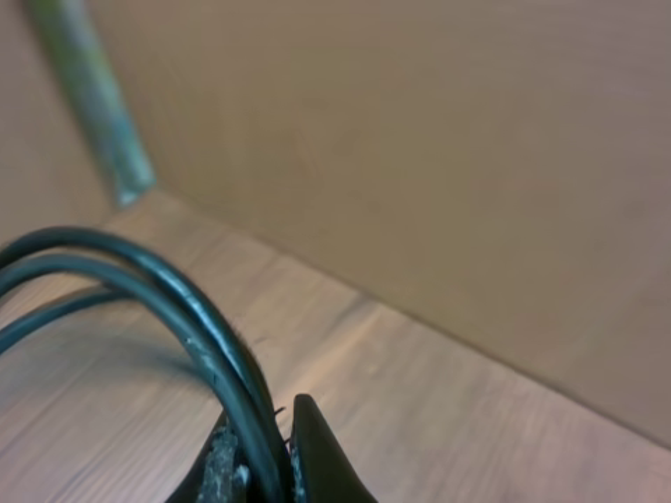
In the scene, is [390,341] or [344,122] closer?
[344,122]

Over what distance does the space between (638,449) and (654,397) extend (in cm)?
6.2

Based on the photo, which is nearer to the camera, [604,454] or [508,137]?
[508,137]

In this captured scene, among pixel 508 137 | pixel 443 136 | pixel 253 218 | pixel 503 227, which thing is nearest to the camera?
pixel 508 137

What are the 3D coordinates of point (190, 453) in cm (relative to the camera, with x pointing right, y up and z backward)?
(-14.4, -20.1, -43.8)

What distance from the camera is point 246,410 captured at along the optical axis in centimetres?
7.6

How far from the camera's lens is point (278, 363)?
1.640 ft

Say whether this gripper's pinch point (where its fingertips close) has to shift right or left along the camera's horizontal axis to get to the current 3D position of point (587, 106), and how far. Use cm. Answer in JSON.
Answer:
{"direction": "right", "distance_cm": 15.8}

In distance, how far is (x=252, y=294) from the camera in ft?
1.839

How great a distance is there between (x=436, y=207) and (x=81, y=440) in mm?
423

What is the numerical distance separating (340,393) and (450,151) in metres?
0.270

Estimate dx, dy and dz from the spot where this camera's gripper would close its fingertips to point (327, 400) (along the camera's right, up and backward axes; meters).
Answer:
(0.001, -0.120, -0.379)

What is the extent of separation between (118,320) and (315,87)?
1.222ft

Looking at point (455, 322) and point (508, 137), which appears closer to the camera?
point (508, 137)

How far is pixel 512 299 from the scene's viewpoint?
0.430 m

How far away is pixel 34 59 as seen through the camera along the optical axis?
18.56 inches

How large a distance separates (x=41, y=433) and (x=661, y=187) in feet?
1.898

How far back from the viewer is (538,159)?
32.1 centimetres

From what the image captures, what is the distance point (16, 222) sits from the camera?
0.528 metres

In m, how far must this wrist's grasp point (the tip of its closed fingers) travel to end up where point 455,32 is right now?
0.273

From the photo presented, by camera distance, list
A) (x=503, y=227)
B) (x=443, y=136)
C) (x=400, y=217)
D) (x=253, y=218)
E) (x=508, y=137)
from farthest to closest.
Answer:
(x=253, y=218)
(x=400, y=217)
(x=503, y=227)
(x=443, y=136)
(x=508, y=137)

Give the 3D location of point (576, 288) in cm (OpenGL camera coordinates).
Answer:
(19.1, -3.0, -38.2)

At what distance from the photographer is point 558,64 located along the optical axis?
274mm

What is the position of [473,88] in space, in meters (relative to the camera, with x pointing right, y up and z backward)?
(0.090, 0.107, -0.309)

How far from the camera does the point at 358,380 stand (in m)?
0.487

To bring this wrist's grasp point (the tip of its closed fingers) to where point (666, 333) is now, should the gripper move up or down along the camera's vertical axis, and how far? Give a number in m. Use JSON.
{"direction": "down", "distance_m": 0.027}

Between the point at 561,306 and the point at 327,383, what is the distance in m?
0.234
